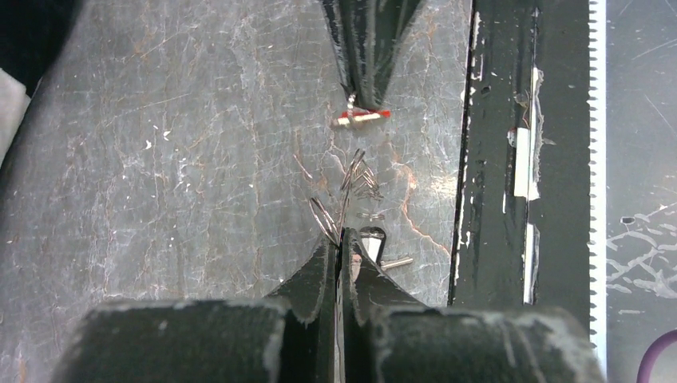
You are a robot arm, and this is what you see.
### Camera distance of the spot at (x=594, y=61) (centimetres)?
34.1 centimetres

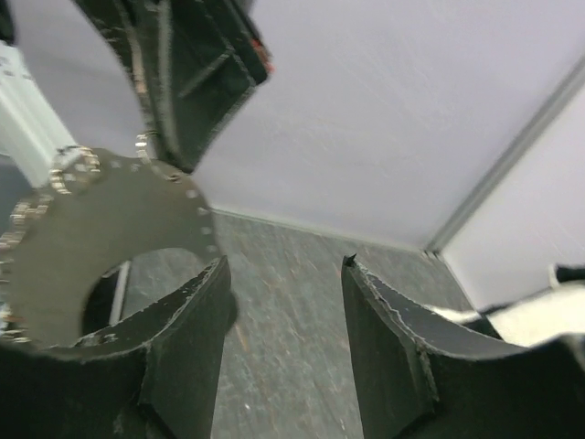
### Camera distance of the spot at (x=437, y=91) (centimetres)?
75.6 centimetres

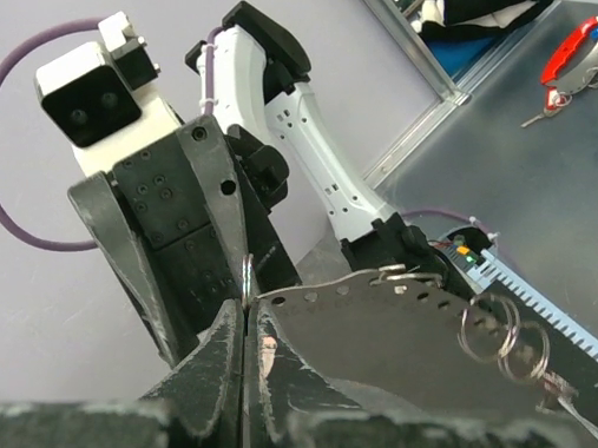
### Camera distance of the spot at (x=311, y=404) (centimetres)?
7.6 centimetres

